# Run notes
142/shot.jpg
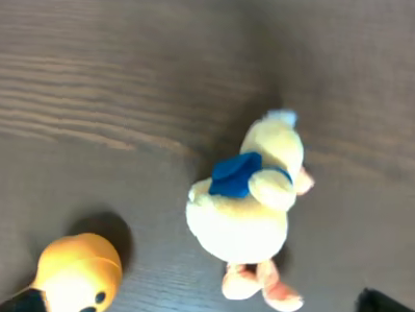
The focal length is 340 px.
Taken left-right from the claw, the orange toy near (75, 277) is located 8.4 cm to the left.
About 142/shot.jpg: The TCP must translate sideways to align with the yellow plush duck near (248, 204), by 3.5 cm to the right.
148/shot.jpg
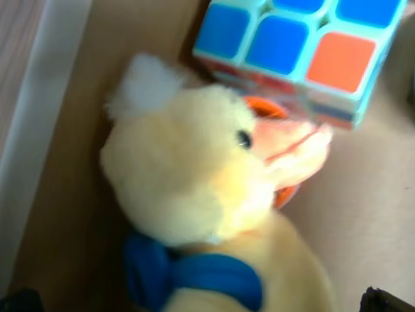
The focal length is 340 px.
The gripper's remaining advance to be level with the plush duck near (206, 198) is 0.9 cm.
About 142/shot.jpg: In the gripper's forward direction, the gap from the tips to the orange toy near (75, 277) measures 11.1 cm.
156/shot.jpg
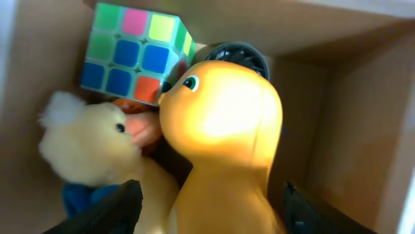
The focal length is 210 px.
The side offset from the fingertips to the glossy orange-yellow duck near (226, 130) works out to 0.9 cm to the right.
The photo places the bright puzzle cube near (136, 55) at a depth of 12.9 cm.
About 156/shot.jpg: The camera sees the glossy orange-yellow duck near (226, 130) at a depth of 10.1 cm.
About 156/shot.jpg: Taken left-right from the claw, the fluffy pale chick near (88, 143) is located 6.8 cm to the left.
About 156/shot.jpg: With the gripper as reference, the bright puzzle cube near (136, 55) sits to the left.
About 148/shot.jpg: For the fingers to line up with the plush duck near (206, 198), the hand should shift 0.3 cm to the right.
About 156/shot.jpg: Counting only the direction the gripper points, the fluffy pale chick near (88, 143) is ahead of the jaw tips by 3.0 cm.
